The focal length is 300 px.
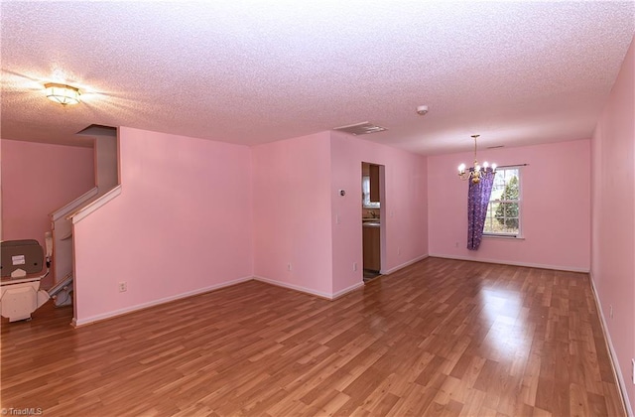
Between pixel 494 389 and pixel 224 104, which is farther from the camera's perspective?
pixel 224 104

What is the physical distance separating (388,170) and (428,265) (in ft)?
7.27

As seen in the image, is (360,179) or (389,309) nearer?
(389,309)

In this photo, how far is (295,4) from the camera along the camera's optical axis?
145 cm

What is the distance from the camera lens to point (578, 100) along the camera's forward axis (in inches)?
118

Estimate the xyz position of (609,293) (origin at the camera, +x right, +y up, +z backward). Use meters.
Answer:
(2.78, -0.81, -2.81)

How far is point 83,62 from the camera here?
2041mm

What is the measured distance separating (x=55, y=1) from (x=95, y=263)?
3.11 m

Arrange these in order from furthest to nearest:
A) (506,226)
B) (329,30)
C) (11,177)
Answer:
1. (506,226)
2. (11,177)
3. (329,30)

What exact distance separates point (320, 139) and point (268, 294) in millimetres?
2451

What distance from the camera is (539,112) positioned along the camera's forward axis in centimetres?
341

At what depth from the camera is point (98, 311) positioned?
11.8 feet

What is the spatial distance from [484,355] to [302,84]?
9.38ft

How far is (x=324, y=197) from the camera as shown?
428cm

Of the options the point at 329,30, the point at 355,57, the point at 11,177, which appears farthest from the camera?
the point at 11,177

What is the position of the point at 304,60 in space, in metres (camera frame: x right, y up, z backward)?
(-0.09, 1.02, -2.04)

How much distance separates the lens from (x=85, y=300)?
350 centimetres

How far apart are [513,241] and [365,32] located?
5.89 m

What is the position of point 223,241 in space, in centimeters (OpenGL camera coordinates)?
(-156, -55, -492)

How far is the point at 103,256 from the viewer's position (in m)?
3.67

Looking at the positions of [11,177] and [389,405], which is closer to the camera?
[389,405]

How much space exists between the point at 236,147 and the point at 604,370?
515cm

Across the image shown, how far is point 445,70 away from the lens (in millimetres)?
2238
